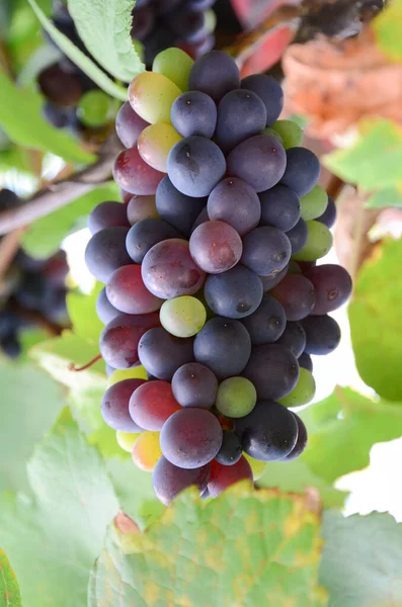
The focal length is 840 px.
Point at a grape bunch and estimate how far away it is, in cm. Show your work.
Pixel: (211, 275)
Edges: (211, 53), (211, 494)
Size in the image = 494 − 53 = 441 px
Actual size ≈ 13.5 cm
Depth = focal length × actual size / size in the image = 840 × 13.5 / 441 = 25.7 cm
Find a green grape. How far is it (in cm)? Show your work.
Pixel: (153, 96)
Edges: (141, 74), (169, 122)
Size in the image = √((169 − 141)² + (122 − 74)²) = 56 px
Actual size ≈ 1.7 cm
Depth = focal length × actual size / size in the image = 840 × 1.7 / 56 = 25.5 cm
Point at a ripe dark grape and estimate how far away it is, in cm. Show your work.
Pixel: (171, 270)
Edges: (148, 251), (195, 291)
Size in the image = √((195 − 148)² + (291 − 251)²) = 62 px
Actual size ≈ 1.9 cm
Depth = focal length × actual size / size in the image = 840 × 1.9 / 62 = 25.7 cm
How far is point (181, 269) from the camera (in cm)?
24.8
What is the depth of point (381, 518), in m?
0.264
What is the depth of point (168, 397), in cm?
25.5
